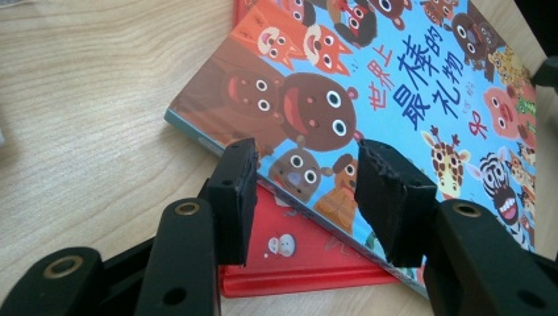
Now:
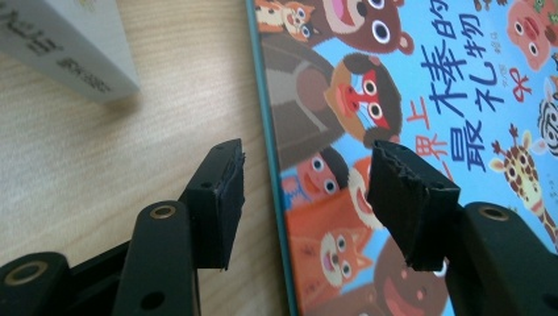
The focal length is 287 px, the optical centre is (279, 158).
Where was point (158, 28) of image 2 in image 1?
[35, 71]
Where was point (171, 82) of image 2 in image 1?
[54, 127]
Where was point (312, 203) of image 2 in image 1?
hidden
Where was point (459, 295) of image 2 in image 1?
on the gripper
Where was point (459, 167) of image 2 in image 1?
hidden
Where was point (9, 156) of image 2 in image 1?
out of view
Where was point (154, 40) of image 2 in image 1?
[31, 84]
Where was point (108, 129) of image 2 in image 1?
out of view
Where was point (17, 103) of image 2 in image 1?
out of view
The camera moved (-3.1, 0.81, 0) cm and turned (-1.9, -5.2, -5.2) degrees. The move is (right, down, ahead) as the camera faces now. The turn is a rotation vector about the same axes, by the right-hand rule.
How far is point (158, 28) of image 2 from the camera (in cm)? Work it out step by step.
In image 1: (35, 71)
Lens distortion: small
Corrected for the turn = (35, 71) rotated by (1.9, 5.2, 5.2) degrees = (83, 47)
Parallax in x = 83 - 158 = -75 px
Pixels from centre = 83 - 279 = -196 px
Depth = (focal length · move right - pixels from centre · move ahead) / parallax = (287 · (-3.1) - (-196) · 0) / (-75) = (-889.7 - 0) / (-75) = -889.7 / (-75) = 11.9 cm
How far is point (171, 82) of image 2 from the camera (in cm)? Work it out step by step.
In image 1: (54, 127)
Lens distortion: small
Corrected for the turn = (54, 127) rotated by (1.9, 5.2, 5.2) degrees = (96, 102)
Parallax in x = 96 - 171 = -75 px
Pixels from centre = 96 - 279 = -183 px
Depth = (focal length · move right - pixels from centre · move ahead) / parallax = (287 · (-3.1) - (-183) · 0) / (-75) = (-889.7 - 0) / (-75) = -889.7 / (-75) = 11.9 cm
